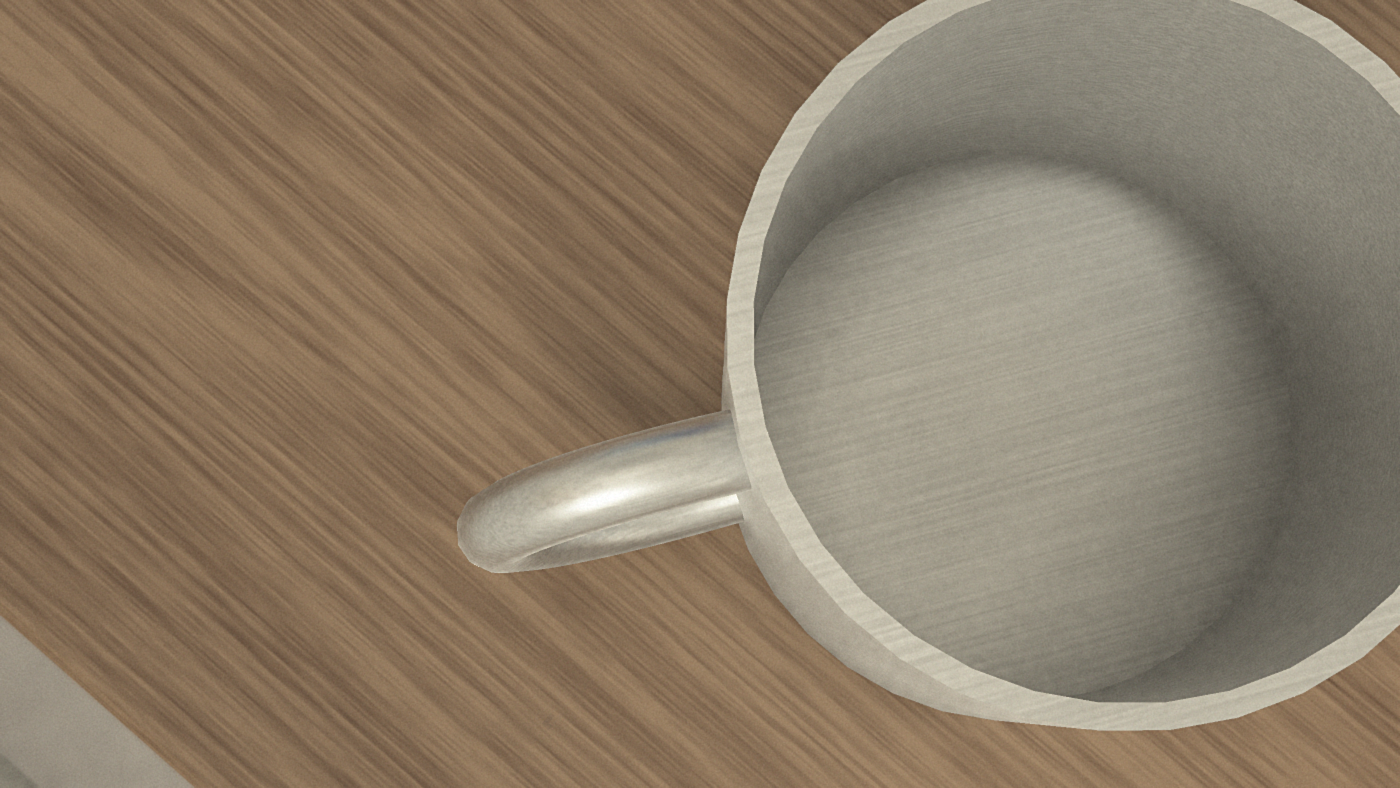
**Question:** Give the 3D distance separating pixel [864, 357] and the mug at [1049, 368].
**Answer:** ~3 cm

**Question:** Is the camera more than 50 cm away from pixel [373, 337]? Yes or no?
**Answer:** no

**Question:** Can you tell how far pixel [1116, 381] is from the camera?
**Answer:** ~30 cm

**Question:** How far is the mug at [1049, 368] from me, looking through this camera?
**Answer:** ~30 cm

